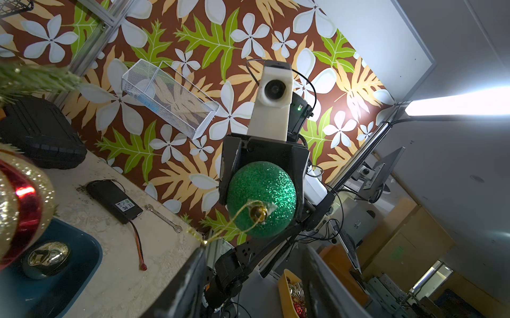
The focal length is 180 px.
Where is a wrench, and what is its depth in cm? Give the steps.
Location: (149, 207)
Opposite edges: (146, 204), (181, 231)
Span in the image = sqrt((181 - 146)^2 + (231 - 204)^2) = 44 px
Physical span ≈ 15.0 cm
Depth = focal length * physical span / span in the image = 180 * 15.0 / 44 = 61.4 cm
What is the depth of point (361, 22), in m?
0.716
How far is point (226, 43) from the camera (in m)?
0.675
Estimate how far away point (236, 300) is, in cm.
58.5
